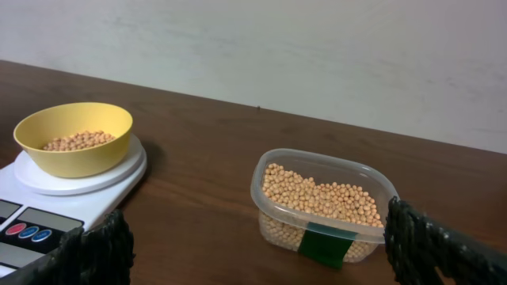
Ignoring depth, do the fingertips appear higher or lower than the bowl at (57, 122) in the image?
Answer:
lower
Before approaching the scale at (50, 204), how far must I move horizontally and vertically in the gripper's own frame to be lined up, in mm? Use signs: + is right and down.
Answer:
[-216, 104]
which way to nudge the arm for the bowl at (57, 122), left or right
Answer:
left
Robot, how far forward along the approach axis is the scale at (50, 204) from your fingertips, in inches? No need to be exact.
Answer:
6
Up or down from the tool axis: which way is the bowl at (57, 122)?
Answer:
down
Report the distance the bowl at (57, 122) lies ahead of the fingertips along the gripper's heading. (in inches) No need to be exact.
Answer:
9
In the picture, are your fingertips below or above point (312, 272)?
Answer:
above
